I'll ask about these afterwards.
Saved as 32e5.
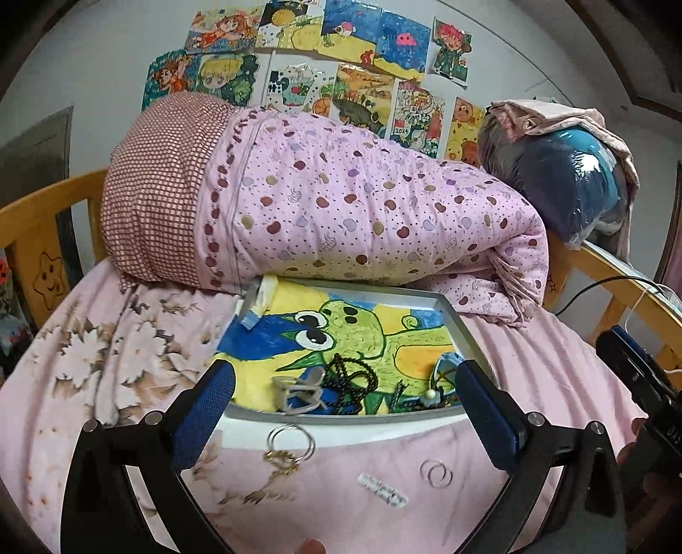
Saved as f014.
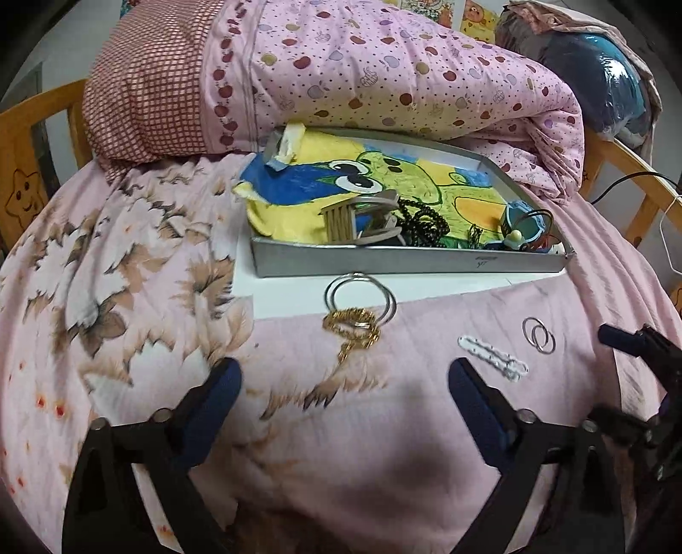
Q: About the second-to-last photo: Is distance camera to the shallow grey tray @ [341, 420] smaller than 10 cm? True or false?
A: False
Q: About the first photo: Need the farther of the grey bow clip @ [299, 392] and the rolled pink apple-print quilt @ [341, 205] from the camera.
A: The rolled pink apple-print quilt
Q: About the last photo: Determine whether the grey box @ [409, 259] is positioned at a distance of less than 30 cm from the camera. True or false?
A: True
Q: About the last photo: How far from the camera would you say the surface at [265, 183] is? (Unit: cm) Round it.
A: 23 cm
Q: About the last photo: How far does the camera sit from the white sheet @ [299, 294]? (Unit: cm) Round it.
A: 18 cm
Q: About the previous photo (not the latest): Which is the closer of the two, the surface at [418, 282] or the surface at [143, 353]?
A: The surface at [143, 353]
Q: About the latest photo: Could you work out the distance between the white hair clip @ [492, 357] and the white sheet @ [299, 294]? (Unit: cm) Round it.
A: 14 cm
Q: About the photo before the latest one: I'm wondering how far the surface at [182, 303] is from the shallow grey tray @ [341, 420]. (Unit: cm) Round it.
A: 32 cm
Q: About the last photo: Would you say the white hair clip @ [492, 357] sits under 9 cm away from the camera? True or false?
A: False
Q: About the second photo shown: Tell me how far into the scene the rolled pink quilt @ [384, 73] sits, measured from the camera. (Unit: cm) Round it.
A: 23 cm
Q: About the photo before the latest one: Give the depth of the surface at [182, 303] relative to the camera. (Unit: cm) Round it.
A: 38 cm
